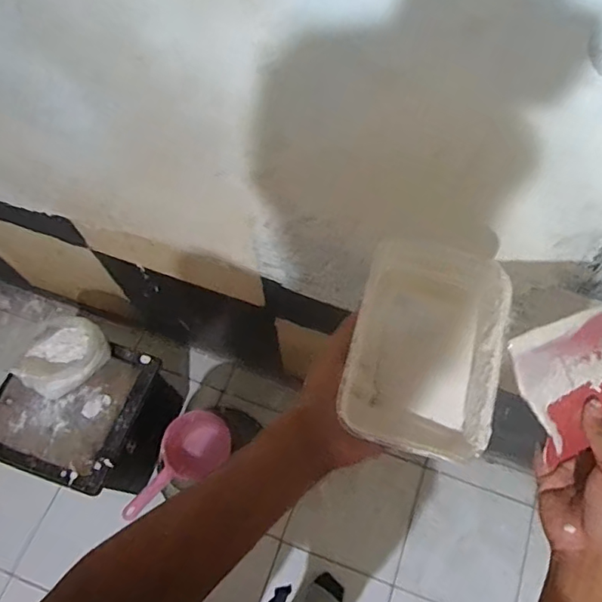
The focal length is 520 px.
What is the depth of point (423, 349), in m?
0.411
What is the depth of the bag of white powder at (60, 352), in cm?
107.9
